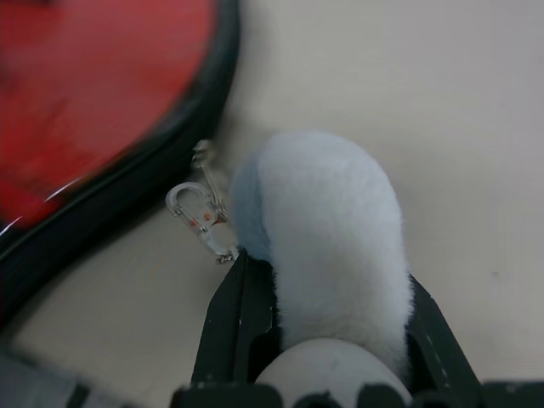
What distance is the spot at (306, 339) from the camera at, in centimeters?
6.2
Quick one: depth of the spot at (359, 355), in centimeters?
5.4
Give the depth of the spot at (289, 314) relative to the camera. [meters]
0.063
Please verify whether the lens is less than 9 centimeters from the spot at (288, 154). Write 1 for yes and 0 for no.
1
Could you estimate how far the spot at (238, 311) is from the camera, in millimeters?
65
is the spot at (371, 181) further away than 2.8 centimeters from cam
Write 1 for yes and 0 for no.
1
